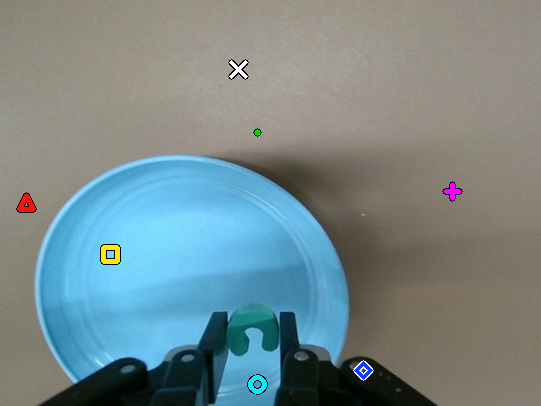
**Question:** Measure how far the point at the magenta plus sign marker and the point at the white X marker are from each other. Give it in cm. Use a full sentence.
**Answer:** In the real scene, the point at the magenta plus sign marker and the point at the white X marker are separated by 15.4 centimetres, point to point.

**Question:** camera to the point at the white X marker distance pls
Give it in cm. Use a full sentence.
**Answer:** The z-distance from the camera to the point at the white X marker is 19.5 centimetres.

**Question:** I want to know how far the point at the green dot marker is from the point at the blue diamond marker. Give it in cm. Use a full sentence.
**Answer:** The segment joining the point at the green dot marker and the point at the blue diamond marker has a length of 14.4 centimetres.

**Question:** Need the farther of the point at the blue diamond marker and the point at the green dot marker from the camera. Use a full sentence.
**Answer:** When the point at the blue diamond marker and the point at the green dot marker are compared by camera distance, the farther is the point at the green dot marker.

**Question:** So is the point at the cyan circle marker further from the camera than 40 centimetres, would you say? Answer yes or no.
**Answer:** No.

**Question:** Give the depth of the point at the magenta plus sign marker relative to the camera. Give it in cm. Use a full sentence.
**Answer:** The camera sees the point at the magenta plus sign marker at a depth of 20.8 centimetres.

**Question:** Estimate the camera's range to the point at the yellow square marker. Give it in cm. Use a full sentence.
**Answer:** Measured from the camera, the point at the yellow square marker is 21.7 centimetres away.

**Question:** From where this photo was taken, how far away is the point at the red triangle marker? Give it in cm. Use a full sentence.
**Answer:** Along the camera's viewing axis, the point at the red triangle marker is 21.7 centimetres out.

